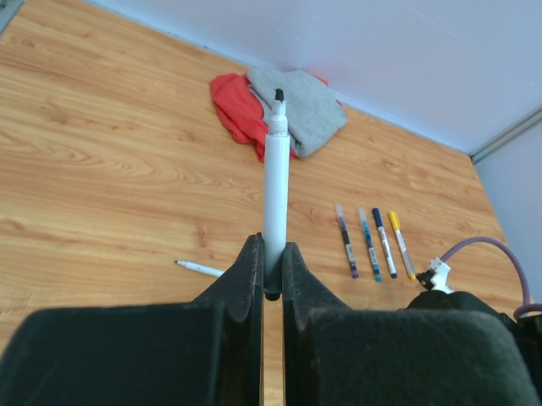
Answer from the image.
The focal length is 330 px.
Query: Tell me how far into the scene pixel x=303, y=203 sits, measured from the camera. Report lengths in centimetres.
Result: 58.3 centimeters.
Query: From this vantage point, how far off is pixel x=433, y=156 in centimetres?
Result: 88.6 centimeters.
Query: please estimate depth for pixel x=199, y=139
Report lengths in centimetres.
Result: 55.0 centimeters.
